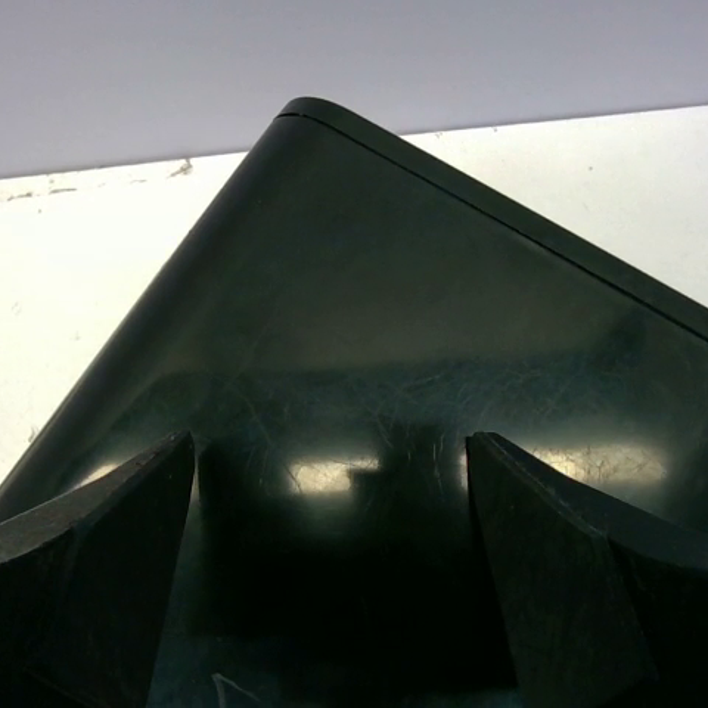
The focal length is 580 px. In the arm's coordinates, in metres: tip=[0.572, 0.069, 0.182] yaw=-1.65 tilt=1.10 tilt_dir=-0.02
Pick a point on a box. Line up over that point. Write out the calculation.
Box: pixel (449, 297)
Going straight down, the gripper lands at: (333, 452)
Offset right in the picture ≈ 0.034 m
Offset up in the picture ≈ 0.043 m
Picture right, in the arm's axes = (cos(yaw), sin(yaw)) = (cos(-1.65), sin(-1.65)) = (-0.079, -0.997)
Picture up, in the arm's axes = (-sin(yaw), cos(yaw)) = (0.997, -0.079)
Move = offset right · picture right + offset up · picture up = 0.034 · (-0.079, -0.997) + 0.043 · (0.997, -0.079) = (0.040, -0.037) m
Goal = tip + move = (0.572, 0.069) + (0.040, -0.037) = (0.612, 0.032) m
Length of the move = √(0.040² + (-0.037)²) = 0.054 m
Lined up before moving (within 0.02 m)? 0.054 ≥ 0.02, so no
